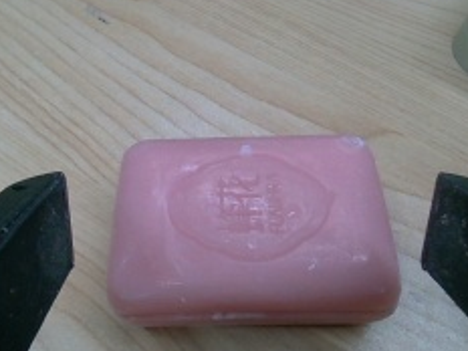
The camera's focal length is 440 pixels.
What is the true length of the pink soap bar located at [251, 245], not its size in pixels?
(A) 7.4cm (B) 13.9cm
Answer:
A
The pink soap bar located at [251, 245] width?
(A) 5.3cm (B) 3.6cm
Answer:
A
